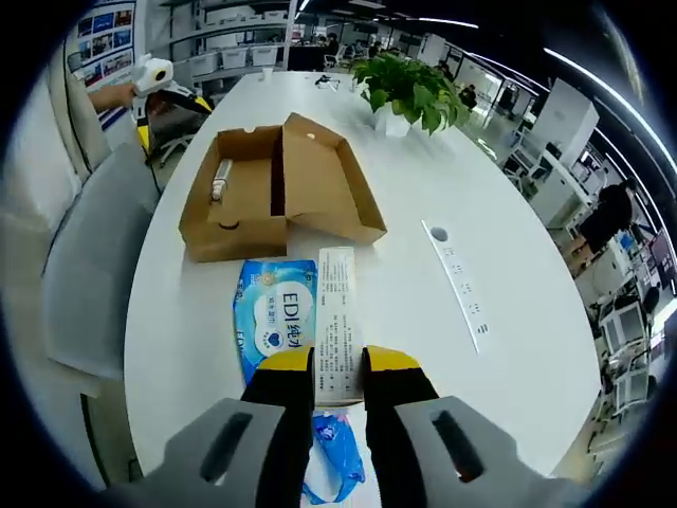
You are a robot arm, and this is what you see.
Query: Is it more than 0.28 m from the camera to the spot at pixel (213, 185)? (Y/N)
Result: Y
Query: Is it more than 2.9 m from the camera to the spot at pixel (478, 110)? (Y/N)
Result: Y
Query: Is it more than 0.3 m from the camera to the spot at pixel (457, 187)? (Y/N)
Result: Y
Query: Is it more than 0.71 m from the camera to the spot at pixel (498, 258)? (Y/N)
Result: N
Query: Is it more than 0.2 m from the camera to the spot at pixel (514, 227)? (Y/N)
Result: Y
